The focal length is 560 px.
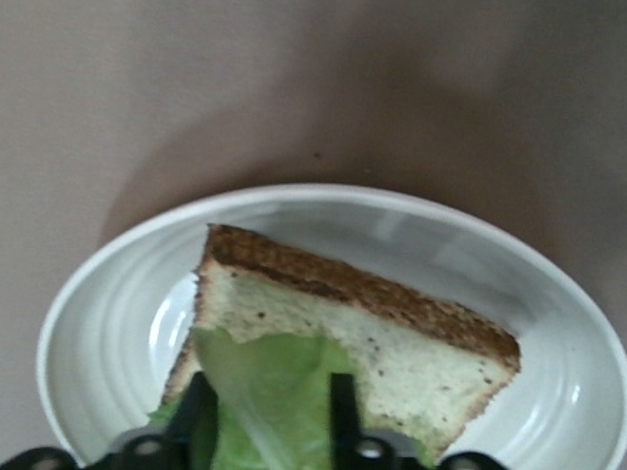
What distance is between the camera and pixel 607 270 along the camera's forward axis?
17.5cm

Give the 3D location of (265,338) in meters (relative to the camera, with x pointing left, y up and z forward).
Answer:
(0.015, -0.033, 0.177)

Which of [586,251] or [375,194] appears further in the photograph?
[586,251]

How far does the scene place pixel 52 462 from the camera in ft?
0.370

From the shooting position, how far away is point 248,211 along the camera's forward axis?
162 millimetres

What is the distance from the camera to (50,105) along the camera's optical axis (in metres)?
0.161

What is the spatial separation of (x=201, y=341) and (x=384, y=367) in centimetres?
6.0

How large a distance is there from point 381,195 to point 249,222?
0.047 metres

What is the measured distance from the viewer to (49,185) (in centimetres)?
17.8

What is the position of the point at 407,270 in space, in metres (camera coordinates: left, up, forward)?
(-0.029, -0.011, 0.175)

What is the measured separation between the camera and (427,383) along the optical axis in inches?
7.37

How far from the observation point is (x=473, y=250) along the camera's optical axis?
0.540 feet

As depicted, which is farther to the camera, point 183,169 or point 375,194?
point 183,169

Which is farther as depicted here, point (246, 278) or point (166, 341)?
point (166, 341)

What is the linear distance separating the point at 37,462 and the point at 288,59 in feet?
0.359

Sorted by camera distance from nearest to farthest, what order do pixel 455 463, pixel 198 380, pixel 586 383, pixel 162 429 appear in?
pixel 455 463
pixel 162 429
pixel 198 380
pixel 586 383

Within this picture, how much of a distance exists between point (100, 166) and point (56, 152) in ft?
0.047

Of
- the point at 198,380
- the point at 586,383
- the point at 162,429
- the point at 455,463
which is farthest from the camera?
the point at 586,383

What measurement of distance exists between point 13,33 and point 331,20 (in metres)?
0.088

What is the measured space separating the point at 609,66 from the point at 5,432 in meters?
0.286

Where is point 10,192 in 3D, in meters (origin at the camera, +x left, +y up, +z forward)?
(0.100, 0.014, 0.181)

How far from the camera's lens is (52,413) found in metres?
0.202

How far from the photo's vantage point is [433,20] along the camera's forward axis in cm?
13.7
